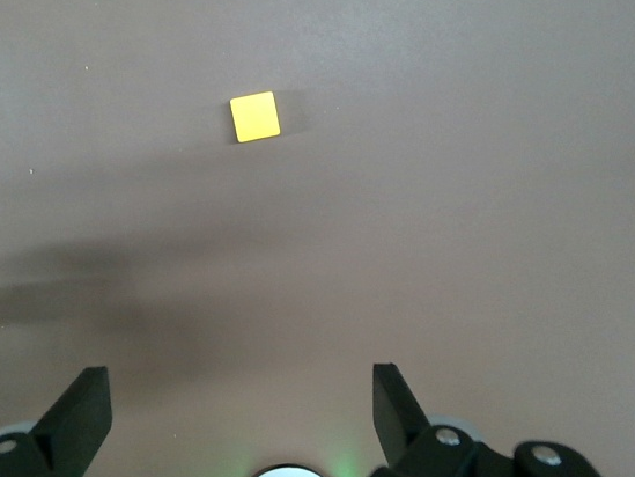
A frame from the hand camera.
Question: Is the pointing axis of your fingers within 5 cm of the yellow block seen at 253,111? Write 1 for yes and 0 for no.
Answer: 0

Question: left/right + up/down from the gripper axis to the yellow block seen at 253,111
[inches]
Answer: It's 0.2 in to the left and 5.1 in up.

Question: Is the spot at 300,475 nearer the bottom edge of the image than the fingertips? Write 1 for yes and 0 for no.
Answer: 1.

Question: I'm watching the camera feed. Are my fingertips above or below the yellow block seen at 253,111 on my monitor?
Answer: The fingertips appear below the yellow block seen at 253,111 in the picture.

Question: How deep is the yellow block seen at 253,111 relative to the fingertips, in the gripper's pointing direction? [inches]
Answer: Roughly 14.6 in ahead of the tips.

